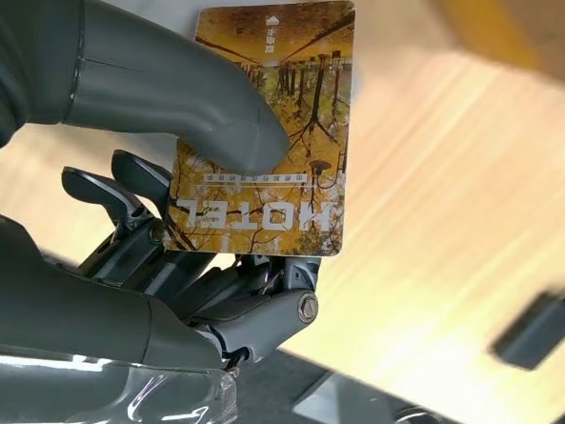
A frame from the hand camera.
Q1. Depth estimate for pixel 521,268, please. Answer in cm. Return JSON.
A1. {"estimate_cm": 31.7}

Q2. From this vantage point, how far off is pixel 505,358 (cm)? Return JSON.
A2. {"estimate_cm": 35.0}

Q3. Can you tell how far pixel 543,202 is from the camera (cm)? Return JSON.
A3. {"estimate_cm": 28.7}

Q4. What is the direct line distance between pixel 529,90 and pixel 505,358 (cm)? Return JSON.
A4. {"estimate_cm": 23.1}

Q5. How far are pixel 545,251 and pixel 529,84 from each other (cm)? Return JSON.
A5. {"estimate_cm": 14.2}

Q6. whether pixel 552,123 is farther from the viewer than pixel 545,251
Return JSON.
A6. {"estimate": false}

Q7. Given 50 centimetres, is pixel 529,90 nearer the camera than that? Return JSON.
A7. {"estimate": true}

